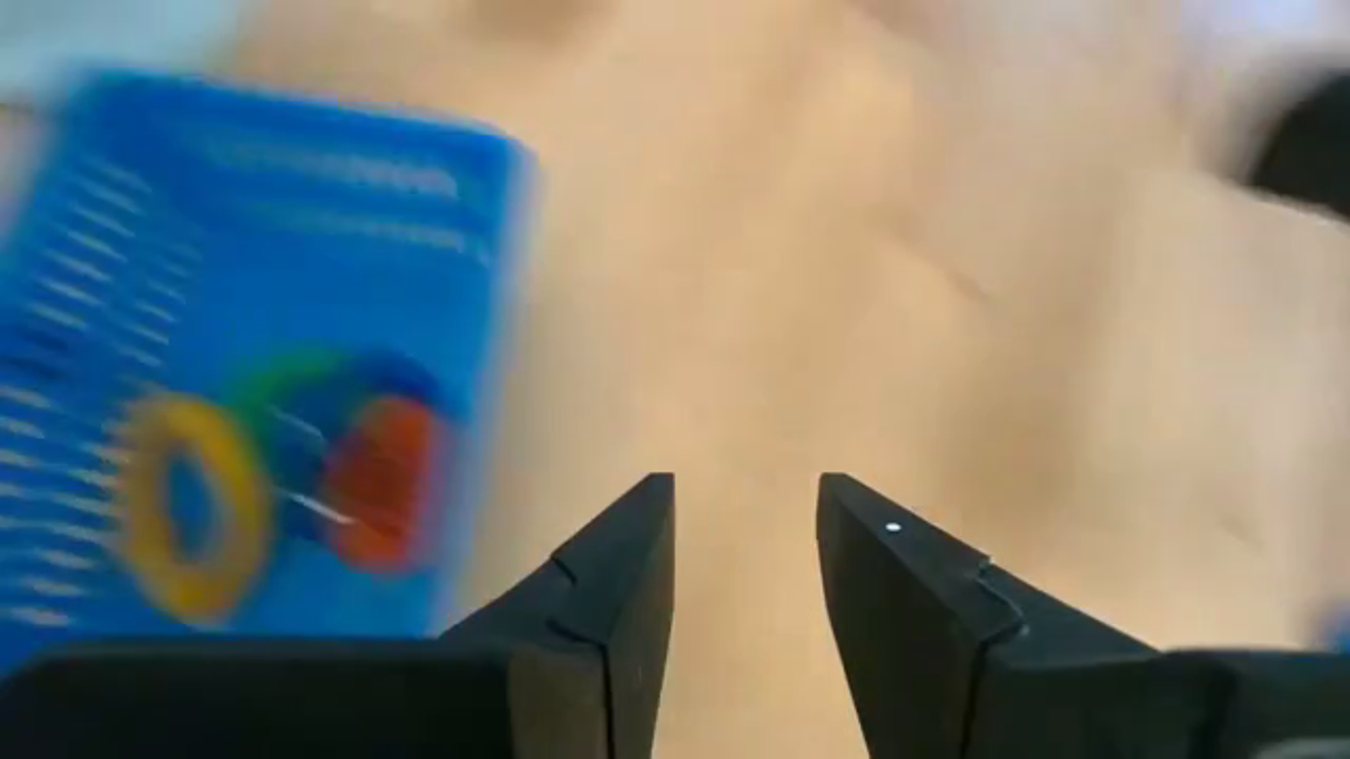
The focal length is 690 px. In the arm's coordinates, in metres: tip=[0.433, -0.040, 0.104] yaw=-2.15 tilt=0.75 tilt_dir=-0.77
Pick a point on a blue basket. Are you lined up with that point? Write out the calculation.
Blue basket: pixel (249, 224)
Going straight down, the gripper lands at: (656, 578)
Error right in the image ≈ -0.133 m
Error up in the image ≈ 0.105 m
Image right, in the arm's axes = (cos(yaw), sin(yaw)) = (cos(-2.15), sin(-2.15)) = (-0.547, -0.837)
Image up, in the arm's axes = (-sin(yaw), cos(yaw)) = (0.837, -0.547)
Move = error right · image right + error up · image up = -0.133 · (-0.547, -0.837) + 0.105 · (0.837, -0.547) = (0.161, 0.054) m
Goal = tip + move = (0.433, -0.040) + (0.161, 0.054) = (0.594, 0.014) m
Length of the move = √(0.161² + 0.054²) = 0.170 m
Lined up (within 0.02 m)? 0.170 ≥ 0.02, so no
